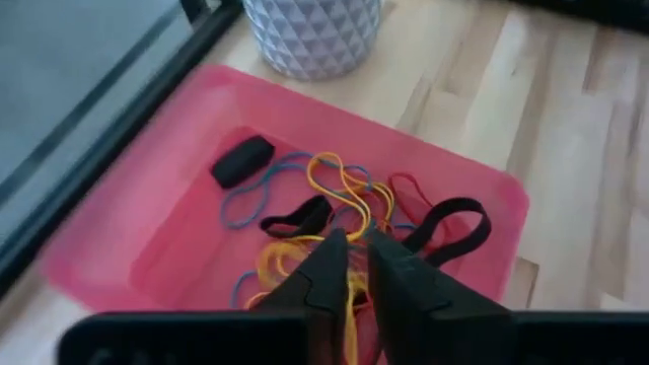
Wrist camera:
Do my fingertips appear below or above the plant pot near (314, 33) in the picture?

Below

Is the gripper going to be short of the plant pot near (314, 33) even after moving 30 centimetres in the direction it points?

No

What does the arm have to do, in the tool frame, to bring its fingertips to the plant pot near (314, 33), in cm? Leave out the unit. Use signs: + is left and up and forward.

+2, +8, +20

